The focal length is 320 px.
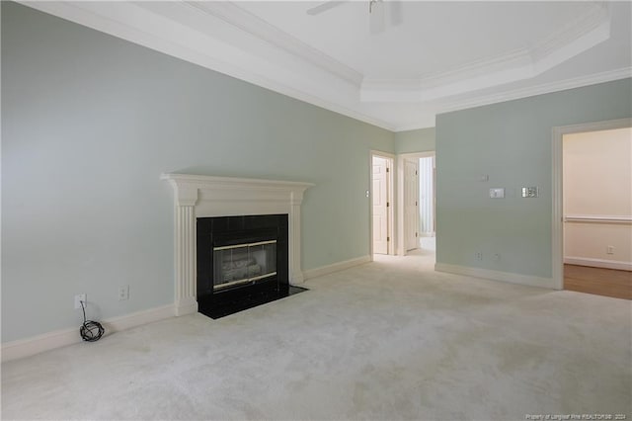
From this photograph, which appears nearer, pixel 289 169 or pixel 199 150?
pixel 199 150

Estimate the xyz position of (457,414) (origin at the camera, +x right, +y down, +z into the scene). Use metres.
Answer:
(0.75, 1.07, 1.68)

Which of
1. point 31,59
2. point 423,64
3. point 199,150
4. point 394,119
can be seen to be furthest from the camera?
point 394,119

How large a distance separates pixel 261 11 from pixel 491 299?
12.6 feet

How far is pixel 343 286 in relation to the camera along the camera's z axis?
167 inches

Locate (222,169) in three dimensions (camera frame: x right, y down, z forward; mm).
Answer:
(-1037, -456, 3551)

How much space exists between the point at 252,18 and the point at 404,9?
138cm

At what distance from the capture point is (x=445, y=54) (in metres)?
3.82

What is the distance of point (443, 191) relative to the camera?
5117 mm

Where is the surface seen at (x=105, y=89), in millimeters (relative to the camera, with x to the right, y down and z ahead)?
(-1779, -1021, 2695)

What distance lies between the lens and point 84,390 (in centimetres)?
190

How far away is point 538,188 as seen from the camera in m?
4.23

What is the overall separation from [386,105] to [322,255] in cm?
250

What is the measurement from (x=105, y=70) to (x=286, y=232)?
2.59 m

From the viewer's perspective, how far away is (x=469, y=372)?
2.09 meters

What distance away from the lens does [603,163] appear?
210 inches

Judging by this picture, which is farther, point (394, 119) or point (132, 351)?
point (394, 119)

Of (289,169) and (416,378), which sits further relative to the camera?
(289,169)

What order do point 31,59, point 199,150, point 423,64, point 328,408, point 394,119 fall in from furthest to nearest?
point 394,119, point 423,64, point 199,150, point 31,59, point 328,408

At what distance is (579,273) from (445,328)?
147 inches

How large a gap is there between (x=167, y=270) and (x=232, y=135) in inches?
63.4

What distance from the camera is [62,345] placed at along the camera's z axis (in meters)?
2.50

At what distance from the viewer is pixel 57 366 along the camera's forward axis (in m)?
2.20
